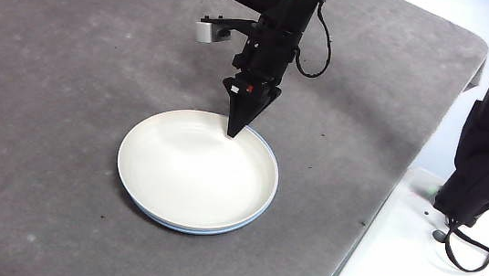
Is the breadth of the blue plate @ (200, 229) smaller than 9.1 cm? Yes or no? No
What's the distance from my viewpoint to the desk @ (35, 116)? It's about 58.0 cm away.
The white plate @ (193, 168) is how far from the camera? It's roughly 54.8 cm from the lens.
